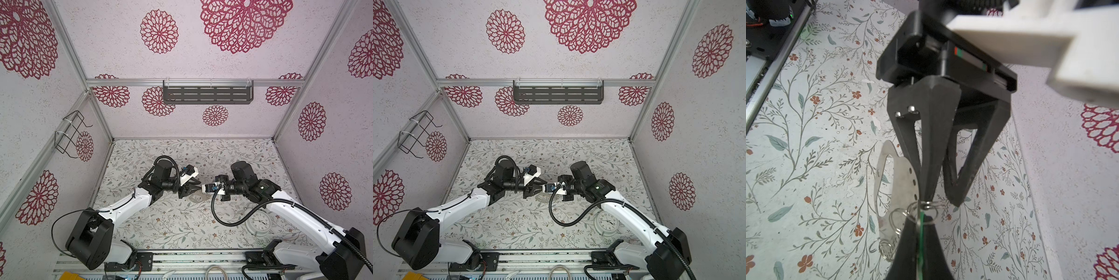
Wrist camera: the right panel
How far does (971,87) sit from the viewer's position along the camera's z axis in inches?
3.76

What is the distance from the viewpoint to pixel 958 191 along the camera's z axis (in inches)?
5.08

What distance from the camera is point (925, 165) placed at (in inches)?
3.85

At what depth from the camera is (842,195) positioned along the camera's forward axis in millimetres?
255

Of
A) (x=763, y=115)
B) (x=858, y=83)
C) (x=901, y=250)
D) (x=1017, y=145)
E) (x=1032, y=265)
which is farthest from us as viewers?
(x=1017, y=145)

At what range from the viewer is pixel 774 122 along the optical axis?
234mm

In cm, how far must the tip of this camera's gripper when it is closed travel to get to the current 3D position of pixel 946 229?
27.8

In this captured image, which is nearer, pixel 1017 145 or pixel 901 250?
pixel 901 250

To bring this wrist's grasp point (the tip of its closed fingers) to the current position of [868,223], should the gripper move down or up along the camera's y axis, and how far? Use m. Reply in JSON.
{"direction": "down", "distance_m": 0.085}

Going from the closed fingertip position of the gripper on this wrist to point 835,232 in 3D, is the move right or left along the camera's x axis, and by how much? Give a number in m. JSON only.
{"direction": "left", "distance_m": 0.143}

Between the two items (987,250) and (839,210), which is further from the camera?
(987,250)

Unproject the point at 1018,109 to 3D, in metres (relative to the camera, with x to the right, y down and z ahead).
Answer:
(0.359, -0.121, 0.690)

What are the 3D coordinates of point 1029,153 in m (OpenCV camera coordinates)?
(0.358, 0.046, 0.616)

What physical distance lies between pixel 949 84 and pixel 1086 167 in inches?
23.33

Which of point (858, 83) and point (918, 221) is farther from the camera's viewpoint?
point (858, 83)

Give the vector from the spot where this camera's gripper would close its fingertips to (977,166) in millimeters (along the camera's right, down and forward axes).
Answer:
(42, -30, 27)

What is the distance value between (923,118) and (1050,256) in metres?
0.618

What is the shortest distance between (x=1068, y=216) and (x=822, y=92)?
0.709 metres

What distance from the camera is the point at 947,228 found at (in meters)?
0.341

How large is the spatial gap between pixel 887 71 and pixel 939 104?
0.046m

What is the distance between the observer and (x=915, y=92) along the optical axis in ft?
0.298

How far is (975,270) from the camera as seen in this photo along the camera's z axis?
34.6cm

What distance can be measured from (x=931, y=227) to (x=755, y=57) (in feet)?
1.300

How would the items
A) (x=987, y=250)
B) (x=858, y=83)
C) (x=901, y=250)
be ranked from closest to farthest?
(x=901, y=250)
(x=858, y=83)
(x=987, y=250)

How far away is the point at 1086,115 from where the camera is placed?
0.505m

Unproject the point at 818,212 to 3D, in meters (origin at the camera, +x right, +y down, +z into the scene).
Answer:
(-0.177, 0.105, 0.231)

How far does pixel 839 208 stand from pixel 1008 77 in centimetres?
28.6
